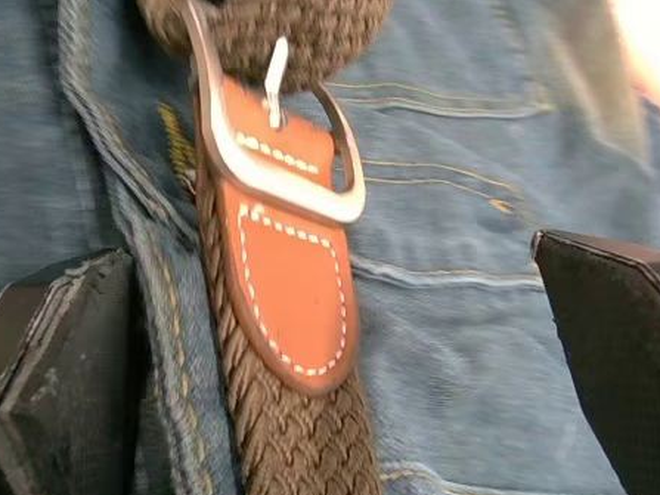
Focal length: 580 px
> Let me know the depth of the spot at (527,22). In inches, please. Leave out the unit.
10.9
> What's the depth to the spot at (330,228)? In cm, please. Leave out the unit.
10.8
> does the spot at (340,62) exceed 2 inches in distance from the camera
yes
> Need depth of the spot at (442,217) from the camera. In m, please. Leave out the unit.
0.166
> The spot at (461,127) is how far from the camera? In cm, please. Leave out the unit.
20.6
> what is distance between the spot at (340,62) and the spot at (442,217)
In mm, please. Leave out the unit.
70
